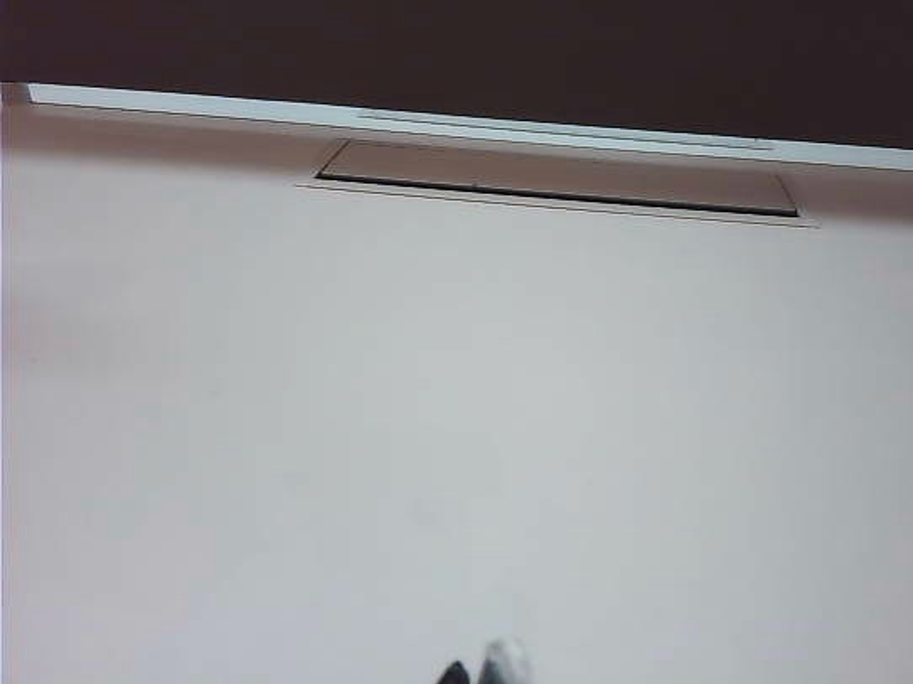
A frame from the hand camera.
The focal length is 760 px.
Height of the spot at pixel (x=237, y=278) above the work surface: 0 centimeters
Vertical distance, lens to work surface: 22 centimeters
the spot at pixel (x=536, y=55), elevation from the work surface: 8 centimeters
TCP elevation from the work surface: 13 centimeters
